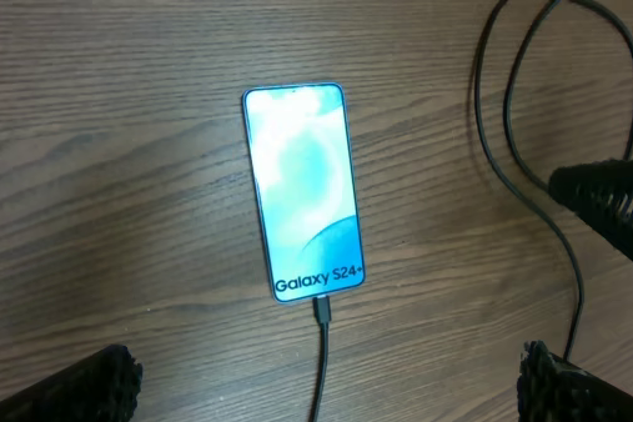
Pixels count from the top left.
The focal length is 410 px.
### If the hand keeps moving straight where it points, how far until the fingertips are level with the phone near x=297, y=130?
Still 23 centimetres.

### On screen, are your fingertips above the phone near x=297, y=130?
No.

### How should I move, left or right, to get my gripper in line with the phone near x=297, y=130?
Left for the phone near x=297, y=130.

